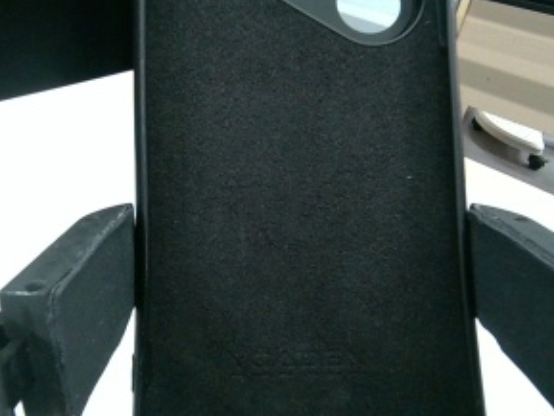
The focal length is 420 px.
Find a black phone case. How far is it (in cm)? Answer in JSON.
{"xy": [305, 323], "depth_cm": 8.7}
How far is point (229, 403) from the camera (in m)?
0.082
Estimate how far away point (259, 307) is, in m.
0.087
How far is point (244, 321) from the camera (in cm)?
8.6
